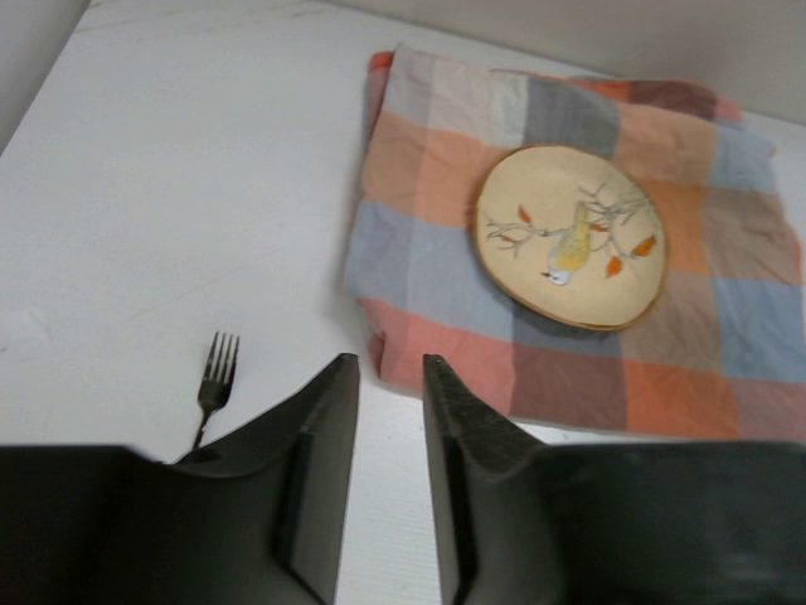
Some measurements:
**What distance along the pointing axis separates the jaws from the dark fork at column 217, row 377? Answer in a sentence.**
The remaining forward travel before the fingers are even with the dark fork at column 217, row 377 is 12 centimetres.

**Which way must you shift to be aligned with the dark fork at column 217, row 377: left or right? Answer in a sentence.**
The dark fork at column 217, row 377 is positioned to the gripper's left.

